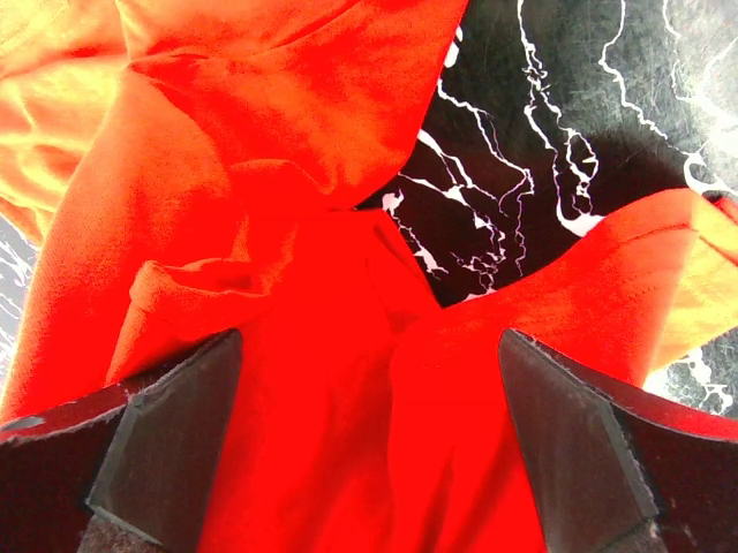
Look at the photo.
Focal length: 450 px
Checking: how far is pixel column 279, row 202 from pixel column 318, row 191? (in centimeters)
It comes to 1.9 cm.
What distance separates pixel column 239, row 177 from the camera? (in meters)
0.191 m or so.
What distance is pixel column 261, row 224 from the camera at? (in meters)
Around 0.196 m.
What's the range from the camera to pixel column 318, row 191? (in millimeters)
Depth: 208 mm.
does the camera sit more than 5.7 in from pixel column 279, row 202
yes
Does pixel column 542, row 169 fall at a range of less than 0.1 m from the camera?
no
